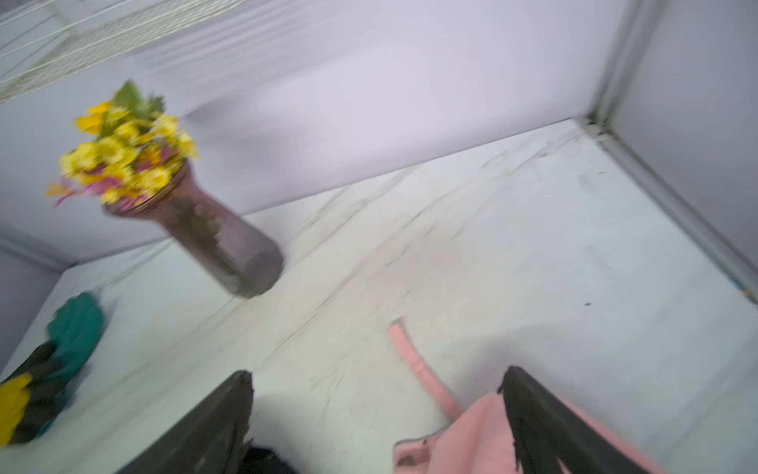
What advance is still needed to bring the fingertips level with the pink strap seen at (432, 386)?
Around 13.9 cm forward.
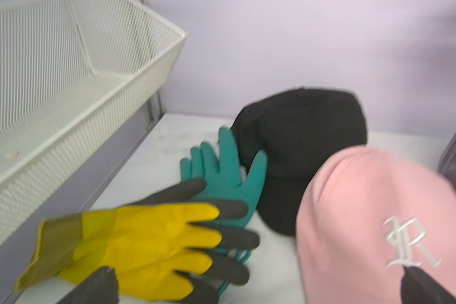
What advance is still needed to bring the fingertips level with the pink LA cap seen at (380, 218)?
Around 13.7 cm forward.
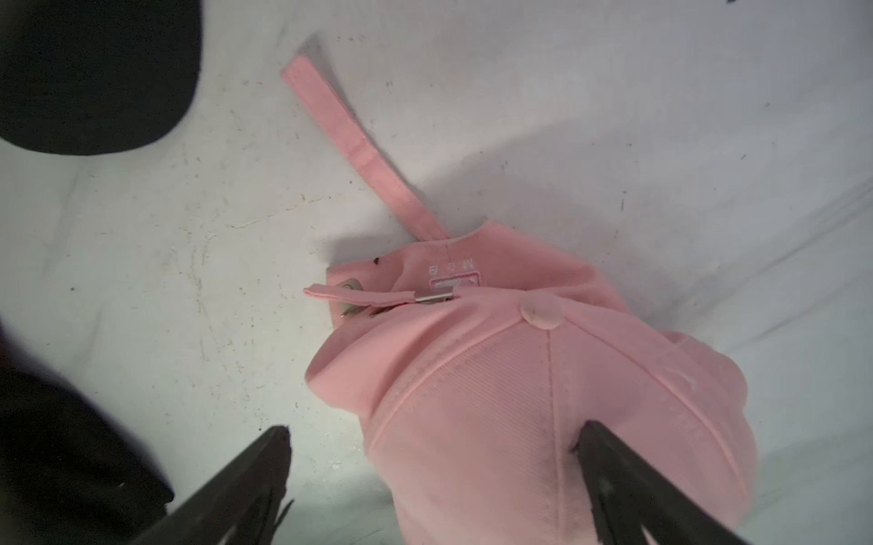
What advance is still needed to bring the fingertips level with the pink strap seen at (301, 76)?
Around 13.2 cm forward.
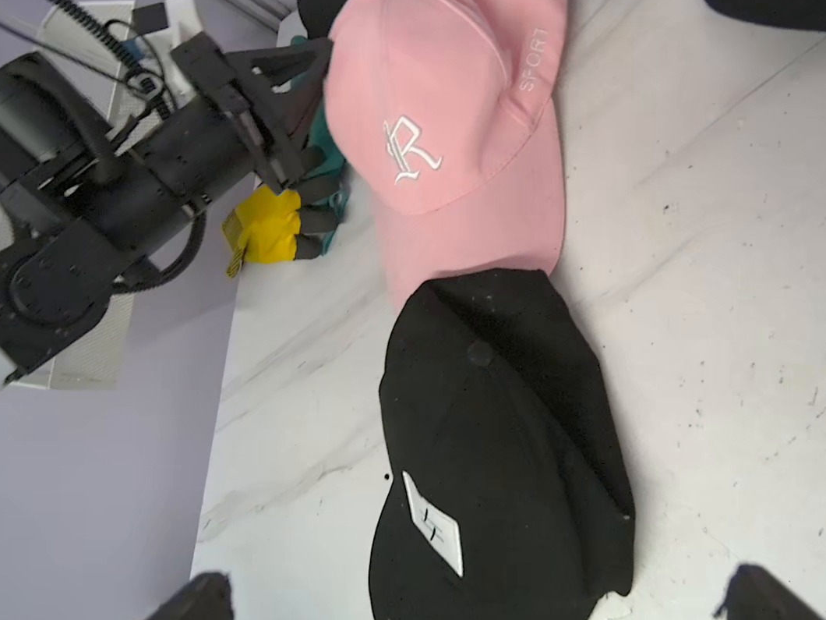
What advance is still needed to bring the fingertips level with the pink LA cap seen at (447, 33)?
Around 35.4 cm forward.
